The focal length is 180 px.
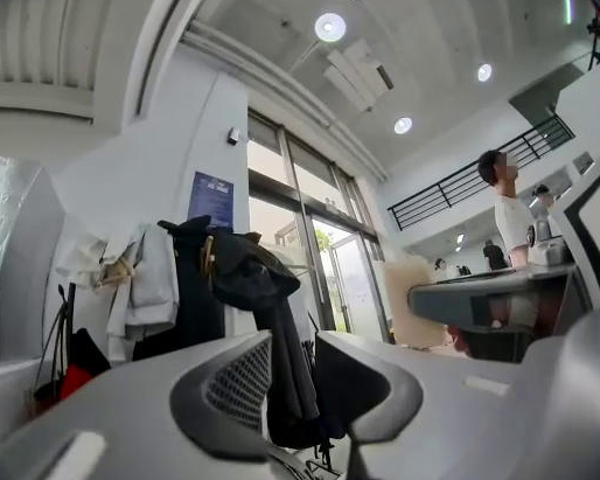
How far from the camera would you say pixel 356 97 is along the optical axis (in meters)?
3.623

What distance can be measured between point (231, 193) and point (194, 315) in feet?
3.339

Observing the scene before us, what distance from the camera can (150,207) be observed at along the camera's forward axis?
0.805m

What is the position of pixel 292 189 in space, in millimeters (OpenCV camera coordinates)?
(-106, -724, 2478)

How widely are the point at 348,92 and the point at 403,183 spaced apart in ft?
10.773

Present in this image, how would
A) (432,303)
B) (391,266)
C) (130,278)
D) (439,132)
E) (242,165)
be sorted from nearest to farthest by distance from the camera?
(432,303), (391,266), (130,278), (242,165), (439,132)

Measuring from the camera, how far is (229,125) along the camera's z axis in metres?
1.627

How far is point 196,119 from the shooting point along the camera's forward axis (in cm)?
133.1

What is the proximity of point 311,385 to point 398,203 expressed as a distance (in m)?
5.873

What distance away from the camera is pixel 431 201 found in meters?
4.566

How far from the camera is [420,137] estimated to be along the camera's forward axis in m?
4.750

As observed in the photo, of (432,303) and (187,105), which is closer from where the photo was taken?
(432,303)

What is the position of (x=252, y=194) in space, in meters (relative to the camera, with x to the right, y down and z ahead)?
(-0.571, -0.559, 2.062)

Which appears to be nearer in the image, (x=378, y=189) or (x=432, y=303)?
(x=432, y=303)

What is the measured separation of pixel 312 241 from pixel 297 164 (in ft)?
6.085

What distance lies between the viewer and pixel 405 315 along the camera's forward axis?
0.144 meters

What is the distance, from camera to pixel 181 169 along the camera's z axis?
1039 mm
